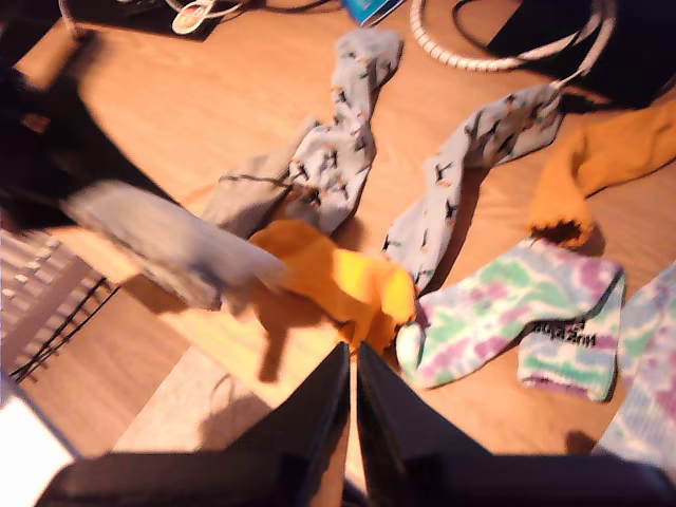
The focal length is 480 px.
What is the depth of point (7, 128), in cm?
23.2
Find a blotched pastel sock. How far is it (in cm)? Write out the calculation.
Pixel: (536, 282)
Edges: (397, 354), (596, 258)
Size in pixels = √((596 - 397)² + (354 - 258)²) = 221 px
Physical size ≈ 18.4 cm
Depth = focal length × physical size / size in pixels = 480 × 18.4 / 221 = 40.0 cm
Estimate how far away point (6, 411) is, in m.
0.48
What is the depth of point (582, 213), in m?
0.38
